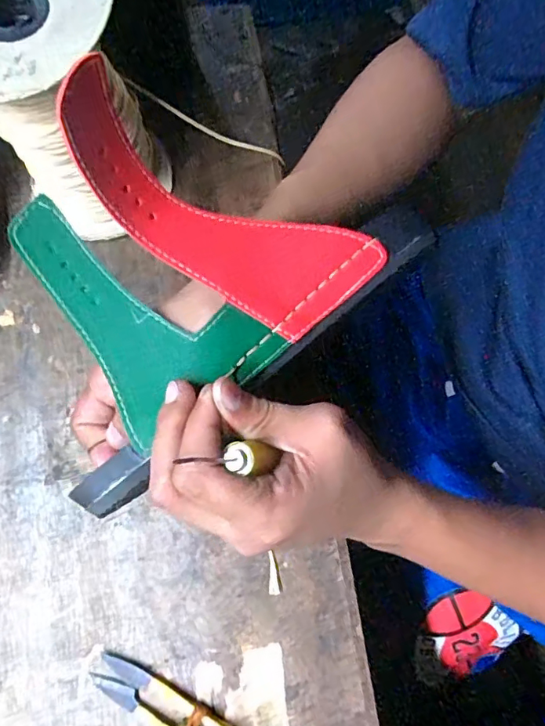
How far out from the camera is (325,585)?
1.024 feet

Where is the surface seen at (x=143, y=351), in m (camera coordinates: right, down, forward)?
(-0.063, -0.006, 0.245)

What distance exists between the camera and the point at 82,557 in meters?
0.32

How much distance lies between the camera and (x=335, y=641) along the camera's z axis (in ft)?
1.00

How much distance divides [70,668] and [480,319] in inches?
15.01

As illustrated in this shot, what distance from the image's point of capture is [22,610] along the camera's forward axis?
0.31 m

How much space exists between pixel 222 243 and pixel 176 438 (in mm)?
100

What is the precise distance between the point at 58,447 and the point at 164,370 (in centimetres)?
14.2

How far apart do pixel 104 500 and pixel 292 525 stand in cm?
9.0

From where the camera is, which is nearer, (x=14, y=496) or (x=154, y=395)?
(x=154, y=395)

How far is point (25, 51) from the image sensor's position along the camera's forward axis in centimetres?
24.8

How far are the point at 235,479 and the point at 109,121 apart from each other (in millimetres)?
157

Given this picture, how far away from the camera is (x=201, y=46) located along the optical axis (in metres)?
0.38

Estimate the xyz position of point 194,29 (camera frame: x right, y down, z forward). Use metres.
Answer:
(-0.057, -0.244, 0.374)

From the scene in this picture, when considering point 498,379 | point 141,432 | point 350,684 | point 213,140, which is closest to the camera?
point 141,432

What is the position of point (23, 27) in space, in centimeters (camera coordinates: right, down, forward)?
(-12.3, -16.6, 25.3)

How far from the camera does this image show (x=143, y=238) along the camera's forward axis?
0.767 feet

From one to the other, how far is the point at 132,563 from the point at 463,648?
0.29m

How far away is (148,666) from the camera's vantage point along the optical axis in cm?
30.3

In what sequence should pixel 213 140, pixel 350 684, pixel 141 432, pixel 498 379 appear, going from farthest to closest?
1. pixel 498 379
2. pixel 213 140
3. pixel 350 684
4. pixel 141 432

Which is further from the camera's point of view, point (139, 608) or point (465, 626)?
point (465, 626)

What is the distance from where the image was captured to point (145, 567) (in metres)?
0.32

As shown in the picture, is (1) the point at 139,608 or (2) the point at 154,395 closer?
(2) the point at 154,395
